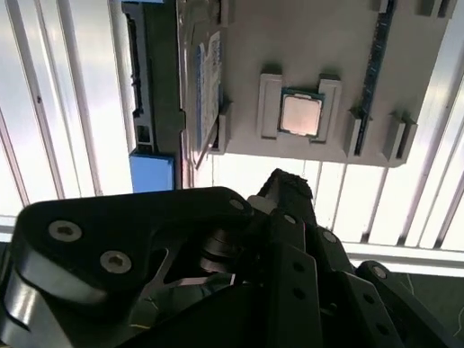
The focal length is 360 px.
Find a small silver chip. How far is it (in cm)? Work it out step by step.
Position in the image: (299, 110)
Edge pixels: (299, 134), (302, 94)
Size in the image = sqrt((302 - 299)^2 + (134 - 94)^2) = 40 px
Real size ≈ 3.2 cm
Distance = focal length * real size / size in the image = 360 * 3.2 / 40 = 28.8 cm
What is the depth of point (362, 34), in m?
0.27
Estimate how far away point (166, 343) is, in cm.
6.5
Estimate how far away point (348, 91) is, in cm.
29.3
